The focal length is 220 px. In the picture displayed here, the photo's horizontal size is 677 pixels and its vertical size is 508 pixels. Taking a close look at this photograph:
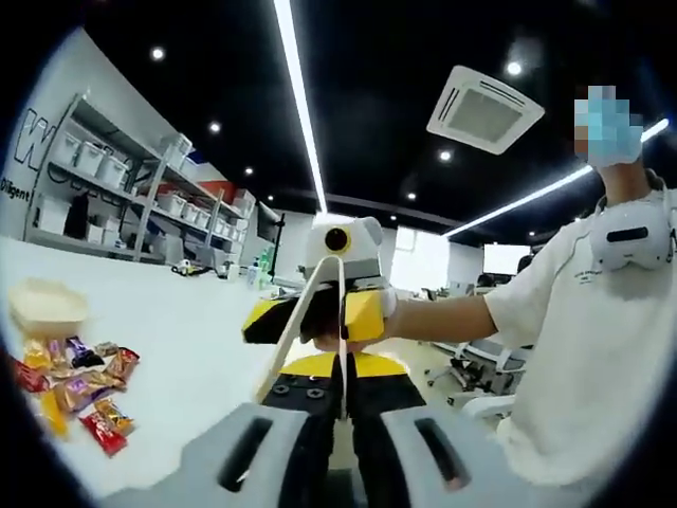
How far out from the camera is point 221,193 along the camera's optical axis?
10.588ft

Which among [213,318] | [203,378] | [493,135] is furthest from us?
[493,135]

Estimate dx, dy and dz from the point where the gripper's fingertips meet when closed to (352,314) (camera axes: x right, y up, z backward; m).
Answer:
(0.007, 0.021, 0.019)

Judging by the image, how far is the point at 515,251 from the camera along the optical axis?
2092 mm

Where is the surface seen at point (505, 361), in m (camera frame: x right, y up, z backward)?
(1.115, -0.738, -1.102)

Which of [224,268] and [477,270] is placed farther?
[477,270]

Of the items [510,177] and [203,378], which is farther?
[510,177]

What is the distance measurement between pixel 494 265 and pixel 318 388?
2860 millimetres

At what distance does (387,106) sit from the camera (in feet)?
6.87

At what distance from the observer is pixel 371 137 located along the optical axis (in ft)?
8.99

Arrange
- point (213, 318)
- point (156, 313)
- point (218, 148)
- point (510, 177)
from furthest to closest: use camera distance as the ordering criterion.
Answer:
point (218, 148), point (510, 177), point (213, 318), point (156, 313)

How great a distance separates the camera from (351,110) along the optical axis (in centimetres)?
227.9

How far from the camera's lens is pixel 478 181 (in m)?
3.08

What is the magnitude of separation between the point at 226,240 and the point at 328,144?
2.51 metres

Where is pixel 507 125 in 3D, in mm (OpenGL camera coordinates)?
(1616, 1265, -1473)

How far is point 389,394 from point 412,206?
5069mm

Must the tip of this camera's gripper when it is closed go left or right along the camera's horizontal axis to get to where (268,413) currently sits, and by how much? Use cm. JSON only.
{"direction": "left", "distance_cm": 2.0}

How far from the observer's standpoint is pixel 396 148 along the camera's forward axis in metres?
2.89

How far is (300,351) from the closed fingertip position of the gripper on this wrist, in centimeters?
36.8

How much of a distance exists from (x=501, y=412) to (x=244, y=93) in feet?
11.03

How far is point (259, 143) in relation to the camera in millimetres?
3272

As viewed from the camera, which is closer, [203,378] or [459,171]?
[203,378]

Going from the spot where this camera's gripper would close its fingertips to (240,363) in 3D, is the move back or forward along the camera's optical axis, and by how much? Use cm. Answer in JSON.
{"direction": "forward", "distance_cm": 18.4}

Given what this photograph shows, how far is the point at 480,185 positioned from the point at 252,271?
12.115ft

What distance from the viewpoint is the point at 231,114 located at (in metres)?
2.47

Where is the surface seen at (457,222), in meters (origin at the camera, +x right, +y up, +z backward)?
(2.678, 0.732, -4.714)

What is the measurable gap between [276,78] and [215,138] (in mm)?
1828
